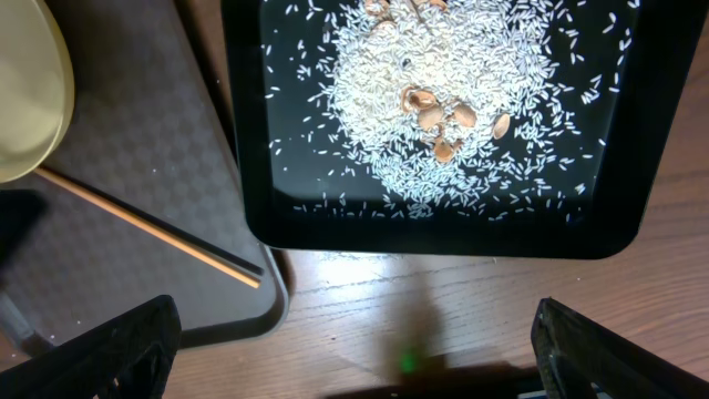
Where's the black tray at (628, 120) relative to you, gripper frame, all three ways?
right: 18.8 cm, up: 1.9 cm, forward: 17.2 cm
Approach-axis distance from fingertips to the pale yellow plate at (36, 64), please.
21.5 cm
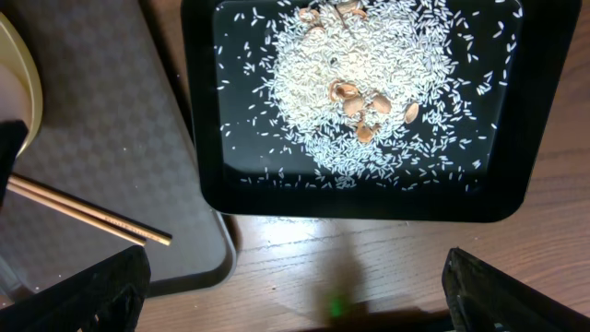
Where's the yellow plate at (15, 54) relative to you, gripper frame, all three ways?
left: 25.1 cm, up: 5.0 cm, forward: 21.1 cm
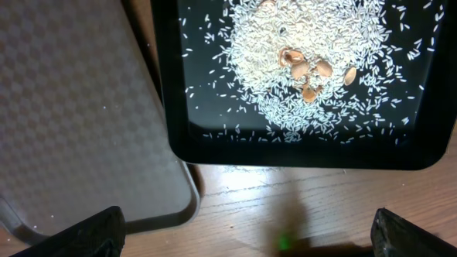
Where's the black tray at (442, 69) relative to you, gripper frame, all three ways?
right: 18.7 cm, up: 3.3 cm, forward: 17.2 cm
